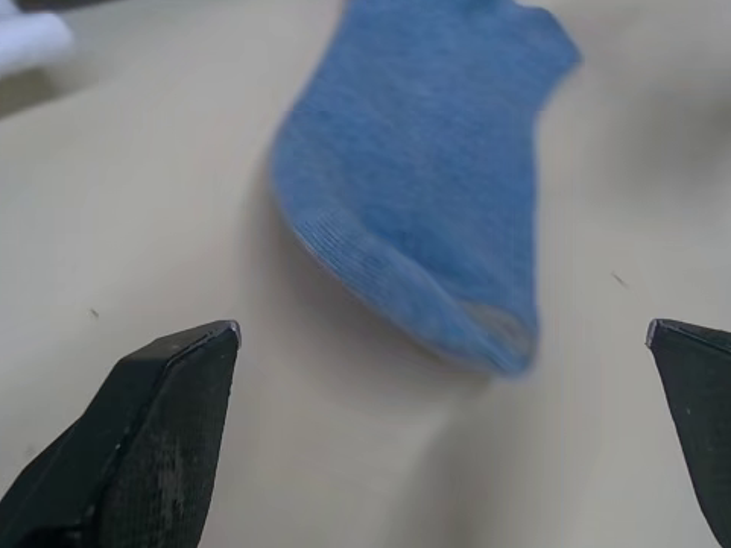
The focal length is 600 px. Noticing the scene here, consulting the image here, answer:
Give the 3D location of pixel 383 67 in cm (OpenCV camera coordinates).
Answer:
(0.6, -6.9, 20.2)

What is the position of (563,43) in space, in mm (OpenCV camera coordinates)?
(86, -100, 256)

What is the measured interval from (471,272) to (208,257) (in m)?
0.067

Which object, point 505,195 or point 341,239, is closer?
point 341,239

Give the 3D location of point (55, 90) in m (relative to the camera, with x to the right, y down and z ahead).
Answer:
(-0.079, -0.047, 0.155)

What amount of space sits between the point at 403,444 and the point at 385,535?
0.020 m

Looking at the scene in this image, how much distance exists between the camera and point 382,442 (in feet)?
0.429

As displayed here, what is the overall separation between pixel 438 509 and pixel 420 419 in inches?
0.77

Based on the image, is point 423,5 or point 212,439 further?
point 423,5

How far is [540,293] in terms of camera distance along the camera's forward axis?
0.170m

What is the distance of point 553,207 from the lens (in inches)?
7.71

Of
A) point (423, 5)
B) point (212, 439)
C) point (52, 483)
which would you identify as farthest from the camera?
point (423, 5)

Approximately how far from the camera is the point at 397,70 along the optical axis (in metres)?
0.204

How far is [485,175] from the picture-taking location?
0.188 m

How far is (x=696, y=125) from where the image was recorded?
258 mm

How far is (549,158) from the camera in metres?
0.211

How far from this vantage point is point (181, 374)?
0.077 metres

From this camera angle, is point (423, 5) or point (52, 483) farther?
point (423, 5)

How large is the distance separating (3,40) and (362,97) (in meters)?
0.095

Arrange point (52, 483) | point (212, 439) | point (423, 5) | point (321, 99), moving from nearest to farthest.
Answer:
point (52, 483) → point (212, 439) → point (321, 99) → point (423, 5)

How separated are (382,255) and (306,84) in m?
0.077

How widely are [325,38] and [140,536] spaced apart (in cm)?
17.9

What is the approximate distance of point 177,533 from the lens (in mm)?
73
